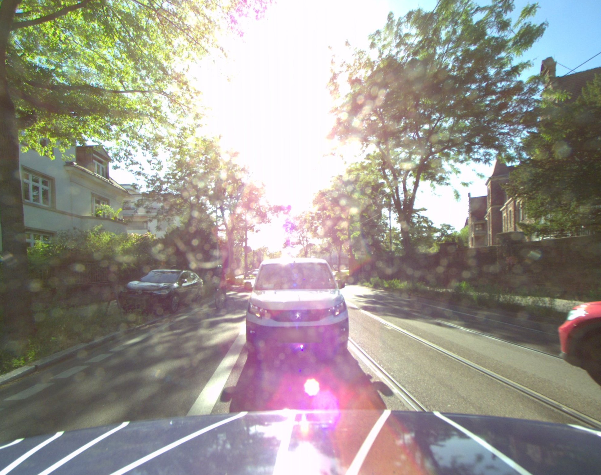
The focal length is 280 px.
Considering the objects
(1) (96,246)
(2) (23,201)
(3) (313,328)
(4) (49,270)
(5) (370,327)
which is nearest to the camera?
(3) (313,328)

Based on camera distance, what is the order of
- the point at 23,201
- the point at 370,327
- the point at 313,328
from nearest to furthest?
1. the point at 313,328
2. the point at 370,327
3. the point at 23,201

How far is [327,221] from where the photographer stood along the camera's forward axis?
145 ft

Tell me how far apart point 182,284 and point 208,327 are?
347 centimetres

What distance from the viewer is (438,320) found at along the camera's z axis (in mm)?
8417

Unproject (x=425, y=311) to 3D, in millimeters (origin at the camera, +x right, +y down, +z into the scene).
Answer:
(4583, 2760, 10114)

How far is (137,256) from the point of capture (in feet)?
70.2

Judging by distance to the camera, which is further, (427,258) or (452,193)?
(427,258)

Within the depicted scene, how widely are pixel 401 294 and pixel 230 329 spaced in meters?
11.0

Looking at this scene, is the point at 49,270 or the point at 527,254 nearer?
the point at 49,270

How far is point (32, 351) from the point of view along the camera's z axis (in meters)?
4.80

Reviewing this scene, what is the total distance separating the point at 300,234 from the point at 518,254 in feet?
208

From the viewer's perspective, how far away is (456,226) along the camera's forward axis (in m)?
76.6

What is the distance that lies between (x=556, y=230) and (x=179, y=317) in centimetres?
2036

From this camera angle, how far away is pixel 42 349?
492 cm

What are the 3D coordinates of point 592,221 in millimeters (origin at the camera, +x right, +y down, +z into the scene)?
(15610, -765, 15567)

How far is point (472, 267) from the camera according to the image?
602 inches

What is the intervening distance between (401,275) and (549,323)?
56.4 ft

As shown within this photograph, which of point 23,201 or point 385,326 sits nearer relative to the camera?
point 385,326

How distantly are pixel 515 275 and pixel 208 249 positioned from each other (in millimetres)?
26144

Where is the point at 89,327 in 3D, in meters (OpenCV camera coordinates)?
(-5.40, 2.31, 6.77)

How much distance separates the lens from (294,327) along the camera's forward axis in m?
4.15

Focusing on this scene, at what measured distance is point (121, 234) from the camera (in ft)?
68.5
